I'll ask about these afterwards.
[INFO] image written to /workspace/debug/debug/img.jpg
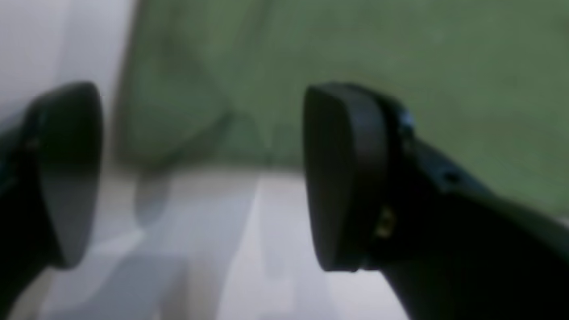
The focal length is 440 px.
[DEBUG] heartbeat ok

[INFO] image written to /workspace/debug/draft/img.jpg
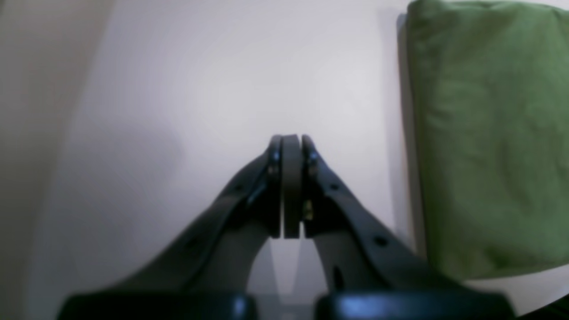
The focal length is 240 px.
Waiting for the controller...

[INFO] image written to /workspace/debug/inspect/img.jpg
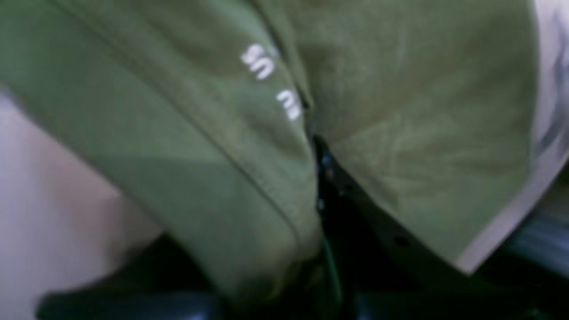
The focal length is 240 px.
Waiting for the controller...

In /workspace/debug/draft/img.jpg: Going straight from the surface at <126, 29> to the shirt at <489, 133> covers 28.1 cm.
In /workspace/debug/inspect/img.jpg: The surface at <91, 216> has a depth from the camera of 9.1 cm.
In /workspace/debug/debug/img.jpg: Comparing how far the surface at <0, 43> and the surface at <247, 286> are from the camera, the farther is the surface at <247, 286>.
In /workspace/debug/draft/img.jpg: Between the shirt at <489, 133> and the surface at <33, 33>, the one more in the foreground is the shirt at <489, 133>.
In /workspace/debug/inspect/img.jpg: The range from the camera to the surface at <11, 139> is 8.0 cm.
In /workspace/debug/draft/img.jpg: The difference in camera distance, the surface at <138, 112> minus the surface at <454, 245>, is 2.5 cm.
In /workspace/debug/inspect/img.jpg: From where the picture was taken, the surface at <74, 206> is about 8.9 cm away.
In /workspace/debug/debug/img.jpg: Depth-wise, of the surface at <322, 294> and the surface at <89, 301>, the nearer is the surface at <89, 301>.
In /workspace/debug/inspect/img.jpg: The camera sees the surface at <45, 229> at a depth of 8.7 cm.
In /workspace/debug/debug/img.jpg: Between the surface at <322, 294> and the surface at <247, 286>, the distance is 2.6 cm.
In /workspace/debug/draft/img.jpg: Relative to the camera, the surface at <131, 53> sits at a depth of 18.8 cm.
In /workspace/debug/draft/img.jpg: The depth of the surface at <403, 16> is 17.8 cm.
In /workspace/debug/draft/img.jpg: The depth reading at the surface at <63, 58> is 19.2 cm.
